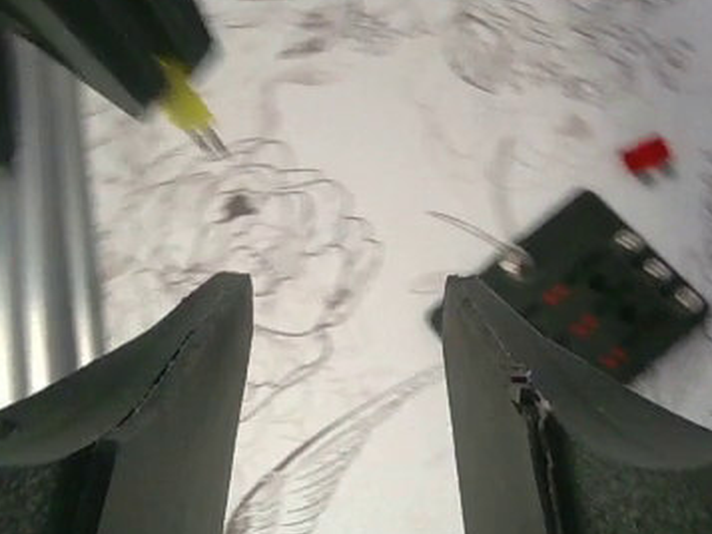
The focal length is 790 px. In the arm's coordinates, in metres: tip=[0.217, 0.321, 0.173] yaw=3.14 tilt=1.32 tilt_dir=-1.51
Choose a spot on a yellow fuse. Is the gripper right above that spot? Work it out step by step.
Yellow fuse: at (188, 114)
Going straight down, the gripper lands at: (451, 425)
Gap right in the picture ~ -0.017 m
Gap up in the picture ~ 0.024 m
Picture right, in the arm's axes = (cos(yaw), sin(yaw)) = (cos(3.14), sin(3.14)) = (-1.000, 0.002)
Picture up, in the arm's axes = (-sin(yaw), cos(yaw)) = (-0.002, -1.000)
Move = gap right * picture right + gap up * picture up = -0.017 * (-1.000, 0.002) + 0.024 * (-0.002, -1.000) = (0.017, -0.024) m
New position = tip + move = (0.217, 0.321) + (0.017, -0.024) = (0.234, 0.297) m
Length of the move = sqrt(0.017**2 + (-0.024)**2) = 0.029 m
Lined up (within 0.02 m)? 0.029 >= 0.02, so no
